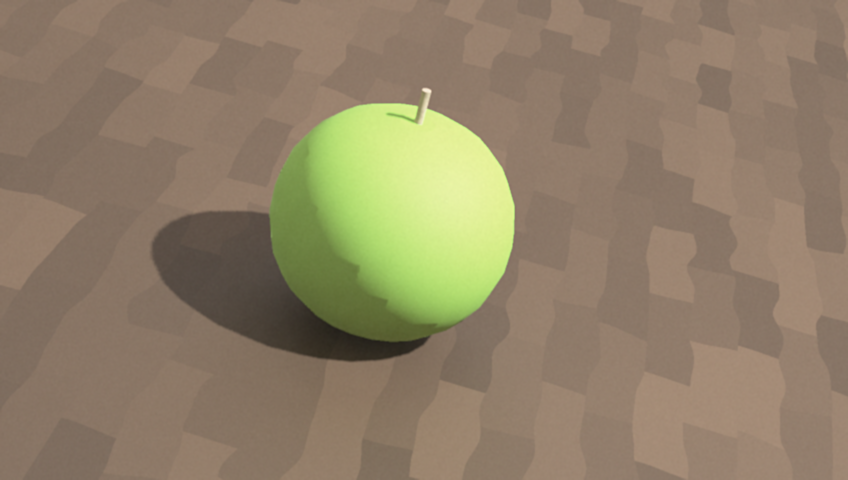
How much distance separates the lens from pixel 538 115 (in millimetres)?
621

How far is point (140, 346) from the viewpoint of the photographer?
427 millimetres

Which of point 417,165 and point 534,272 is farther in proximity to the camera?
point 534,272

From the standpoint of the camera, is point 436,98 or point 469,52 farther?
point 469,52

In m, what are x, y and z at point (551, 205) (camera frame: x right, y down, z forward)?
(0.045, -0.012, 0.557)

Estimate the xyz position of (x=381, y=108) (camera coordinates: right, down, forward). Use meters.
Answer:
(-0.012, -0.037, 0.443)

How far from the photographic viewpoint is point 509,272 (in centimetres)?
50.9

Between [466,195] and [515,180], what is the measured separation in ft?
0.47

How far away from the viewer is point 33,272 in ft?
1.46

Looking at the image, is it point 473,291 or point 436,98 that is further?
point 436,98

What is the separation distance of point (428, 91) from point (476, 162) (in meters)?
0.02

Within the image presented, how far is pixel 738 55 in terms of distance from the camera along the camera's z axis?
2.408 ft

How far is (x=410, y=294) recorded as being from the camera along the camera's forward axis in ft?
1.39

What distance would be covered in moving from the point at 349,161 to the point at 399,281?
35 millimetres

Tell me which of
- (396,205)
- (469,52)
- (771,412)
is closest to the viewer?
(396,205)

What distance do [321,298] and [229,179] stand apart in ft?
0.33

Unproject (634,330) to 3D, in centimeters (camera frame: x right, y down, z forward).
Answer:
(6.7, 2.9, 49.7)

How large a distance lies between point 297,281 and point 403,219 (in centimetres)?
3.9

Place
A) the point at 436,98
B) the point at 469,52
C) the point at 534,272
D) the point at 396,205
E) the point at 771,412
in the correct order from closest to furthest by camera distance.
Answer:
the point at 396,205
the point at 771,412
the point at 534,272
the point at 436,98
the point at 469,52

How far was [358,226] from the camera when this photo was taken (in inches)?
16.48

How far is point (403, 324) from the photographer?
43.3 cm

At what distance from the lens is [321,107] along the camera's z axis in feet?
1.91

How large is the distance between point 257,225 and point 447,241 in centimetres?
9.6
